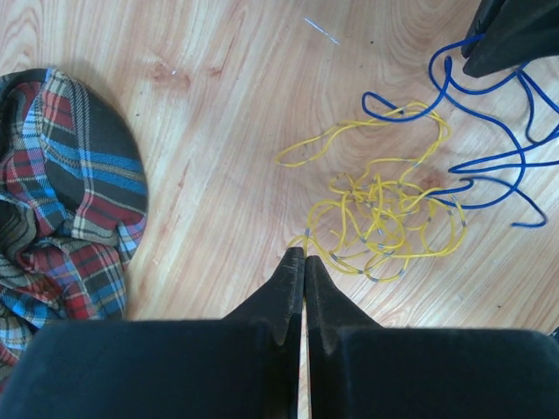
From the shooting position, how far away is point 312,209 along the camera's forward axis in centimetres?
23.7

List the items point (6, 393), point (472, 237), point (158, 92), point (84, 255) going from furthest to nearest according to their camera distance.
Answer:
point (84, 255), point (158, 92), point (472, 237), point (6, 393)

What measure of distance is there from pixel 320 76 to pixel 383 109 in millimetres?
39

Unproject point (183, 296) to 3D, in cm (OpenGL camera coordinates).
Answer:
(-7.1, -6.4, -28.7)

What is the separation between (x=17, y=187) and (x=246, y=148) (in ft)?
0.50

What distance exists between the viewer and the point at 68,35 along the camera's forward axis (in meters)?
0.24

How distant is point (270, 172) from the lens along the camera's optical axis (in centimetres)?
23.7

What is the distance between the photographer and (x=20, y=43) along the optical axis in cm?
25.4

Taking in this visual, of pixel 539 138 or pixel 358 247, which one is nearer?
pixel 539 138

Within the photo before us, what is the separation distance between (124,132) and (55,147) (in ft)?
0.14

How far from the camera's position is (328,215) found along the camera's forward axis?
23.6cm

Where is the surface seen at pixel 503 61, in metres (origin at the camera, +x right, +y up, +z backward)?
(0.087, 0.058, -0.142)

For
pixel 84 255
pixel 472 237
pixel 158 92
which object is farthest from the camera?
pixel 84 255

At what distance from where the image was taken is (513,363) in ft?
0.10

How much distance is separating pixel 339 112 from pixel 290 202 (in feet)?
0.21

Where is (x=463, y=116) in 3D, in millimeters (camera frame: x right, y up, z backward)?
(99, 50, -197)

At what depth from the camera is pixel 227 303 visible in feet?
0.91

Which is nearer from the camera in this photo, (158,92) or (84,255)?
(158,92)

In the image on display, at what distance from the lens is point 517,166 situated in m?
0.20

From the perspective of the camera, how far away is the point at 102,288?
271mm

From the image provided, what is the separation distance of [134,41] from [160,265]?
0.15 m

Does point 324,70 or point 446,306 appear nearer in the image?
point 324,70
